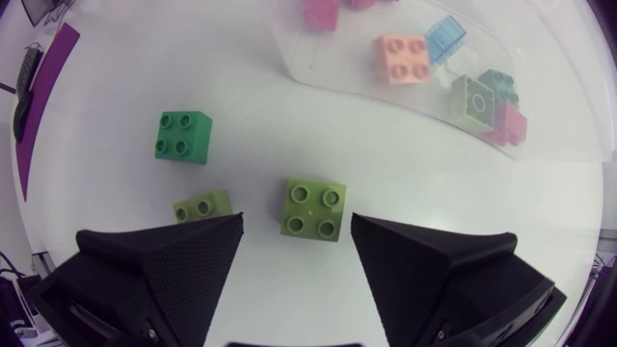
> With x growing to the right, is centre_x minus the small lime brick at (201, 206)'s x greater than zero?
yes
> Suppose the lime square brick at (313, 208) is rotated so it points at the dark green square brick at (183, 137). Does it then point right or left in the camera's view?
left
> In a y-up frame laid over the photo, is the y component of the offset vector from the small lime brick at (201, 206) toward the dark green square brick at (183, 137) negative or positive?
positive
